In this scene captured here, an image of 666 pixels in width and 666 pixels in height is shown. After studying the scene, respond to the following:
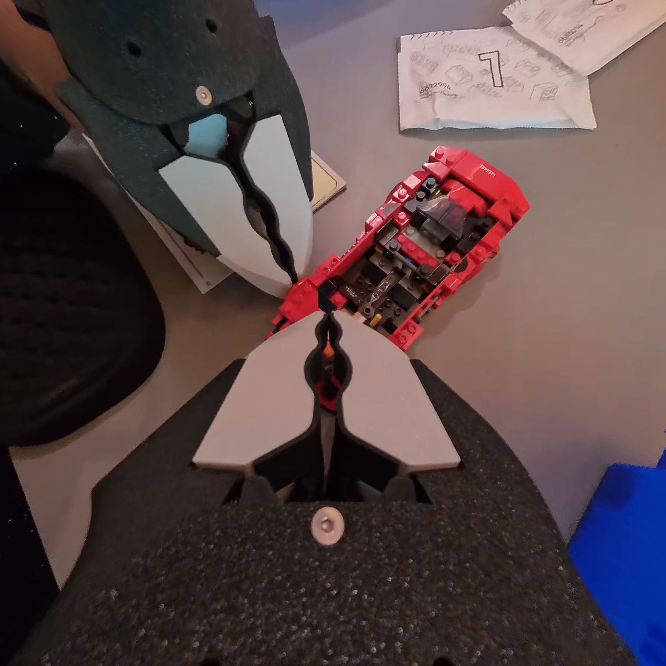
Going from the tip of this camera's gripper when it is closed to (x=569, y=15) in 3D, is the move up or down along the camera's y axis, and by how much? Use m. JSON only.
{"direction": "up", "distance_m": 0.233}

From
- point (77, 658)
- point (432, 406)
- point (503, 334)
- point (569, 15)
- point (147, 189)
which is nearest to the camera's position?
point (77, 658)

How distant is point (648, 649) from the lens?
0.091 meters

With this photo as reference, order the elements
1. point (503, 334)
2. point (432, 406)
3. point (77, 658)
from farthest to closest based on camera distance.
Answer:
point (503, 334) → point (432, 406) → point (77, 658)

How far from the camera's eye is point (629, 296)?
0.560ft

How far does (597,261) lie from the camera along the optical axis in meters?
0.177

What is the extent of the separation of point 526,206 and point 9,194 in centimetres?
33.4

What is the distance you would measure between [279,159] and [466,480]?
0.493ft

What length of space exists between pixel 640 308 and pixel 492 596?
0.213 m

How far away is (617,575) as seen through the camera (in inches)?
4.43

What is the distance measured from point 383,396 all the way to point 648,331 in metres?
0.193

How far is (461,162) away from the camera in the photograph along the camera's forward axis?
0.531ft

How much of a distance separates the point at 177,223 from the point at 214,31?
0.241ft

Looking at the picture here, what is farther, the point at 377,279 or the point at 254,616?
the point at 377,279

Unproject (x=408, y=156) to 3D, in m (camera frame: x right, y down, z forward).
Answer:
(0.055, -0.129, 0.204)

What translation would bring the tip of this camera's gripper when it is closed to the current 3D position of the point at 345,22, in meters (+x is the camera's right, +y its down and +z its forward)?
(0.012, -0.254, 0.093)

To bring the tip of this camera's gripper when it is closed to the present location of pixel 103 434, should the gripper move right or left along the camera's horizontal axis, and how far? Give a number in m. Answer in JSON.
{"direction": "left", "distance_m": 0.140}

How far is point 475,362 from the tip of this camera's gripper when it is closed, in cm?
9.5

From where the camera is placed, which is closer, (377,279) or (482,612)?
(482,612)

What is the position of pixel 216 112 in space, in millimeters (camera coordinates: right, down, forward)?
(-53, -100, 126)

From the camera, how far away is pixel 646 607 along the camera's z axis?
0.098 m

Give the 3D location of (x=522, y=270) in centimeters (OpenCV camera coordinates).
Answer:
(12.1, -4.0, 17.9)

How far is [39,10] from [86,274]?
0.420 ft

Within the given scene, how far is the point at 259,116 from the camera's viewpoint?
0.127 metres

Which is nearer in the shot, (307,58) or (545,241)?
(545,241)

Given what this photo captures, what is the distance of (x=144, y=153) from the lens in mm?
110

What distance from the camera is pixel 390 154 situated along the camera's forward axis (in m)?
0.205
